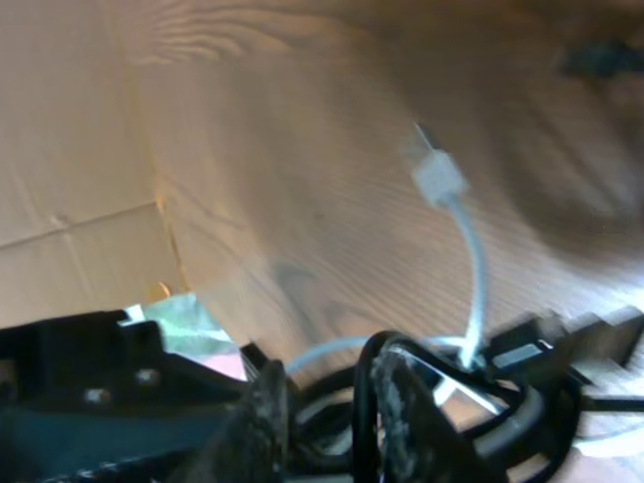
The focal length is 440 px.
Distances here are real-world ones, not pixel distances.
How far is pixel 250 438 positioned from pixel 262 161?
13.45 inches

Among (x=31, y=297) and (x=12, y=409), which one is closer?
(x=12, y=409)

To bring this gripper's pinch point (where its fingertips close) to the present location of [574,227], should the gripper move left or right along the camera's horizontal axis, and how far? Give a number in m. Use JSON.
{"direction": "right", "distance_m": 0.096}

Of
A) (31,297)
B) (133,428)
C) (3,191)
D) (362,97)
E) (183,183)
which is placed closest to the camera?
(133,428)

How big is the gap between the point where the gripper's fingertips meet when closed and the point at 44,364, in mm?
110

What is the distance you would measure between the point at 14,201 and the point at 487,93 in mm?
795

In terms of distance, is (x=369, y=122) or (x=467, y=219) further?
(x=369, y=122)

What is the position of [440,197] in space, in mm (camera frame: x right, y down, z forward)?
(59, -22, 218)

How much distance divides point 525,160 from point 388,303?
0.145m

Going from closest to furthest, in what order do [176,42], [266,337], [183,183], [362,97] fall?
[362,97] → [176,42] → [266,337] → [183,183]

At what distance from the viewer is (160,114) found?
645 mm

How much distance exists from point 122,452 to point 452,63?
186mm

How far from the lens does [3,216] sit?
28.25 inches

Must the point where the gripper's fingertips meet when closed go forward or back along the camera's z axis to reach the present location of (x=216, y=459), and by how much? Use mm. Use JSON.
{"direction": "back", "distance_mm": 36}

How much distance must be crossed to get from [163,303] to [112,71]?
0.464 m

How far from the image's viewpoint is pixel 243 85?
0.368m

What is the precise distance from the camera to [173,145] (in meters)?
0.636

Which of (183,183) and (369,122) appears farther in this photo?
(183,183)

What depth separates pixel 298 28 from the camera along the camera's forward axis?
0.273 metres

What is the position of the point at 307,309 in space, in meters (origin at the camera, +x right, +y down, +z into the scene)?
(-0.013, 0.064, 0.413)

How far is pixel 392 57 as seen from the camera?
0.213 meters

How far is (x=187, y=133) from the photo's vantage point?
0.555m

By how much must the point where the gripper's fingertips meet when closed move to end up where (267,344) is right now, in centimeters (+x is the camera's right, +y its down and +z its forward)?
(-7.0, 9.9, 47.1)

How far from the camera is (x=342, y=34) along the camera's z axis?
23.9cm

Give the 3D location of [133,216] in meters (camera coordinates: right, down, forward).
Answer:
(-0.360, -0.048, 0.830)

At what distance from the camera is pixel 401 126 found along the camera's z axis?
224 mm

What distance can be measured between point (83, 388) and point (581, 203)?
7.30 inches
